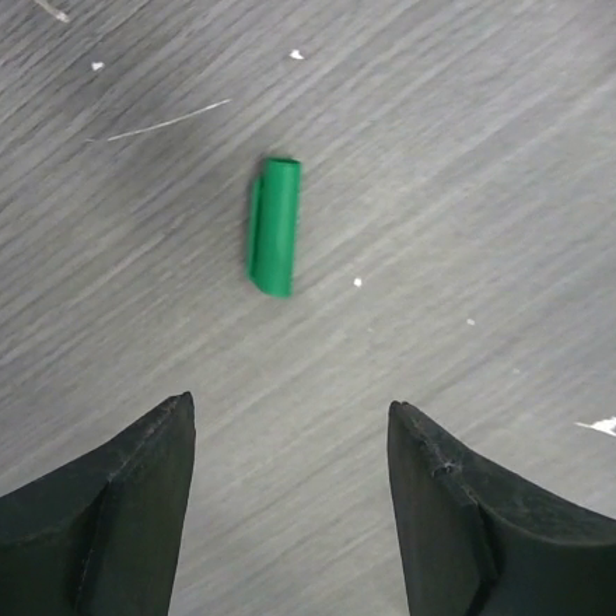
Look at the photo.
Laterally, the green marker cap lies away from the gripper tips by 0.4 centimetres left.
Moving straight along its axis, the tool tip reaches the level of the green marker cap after 6.9 centimetres.
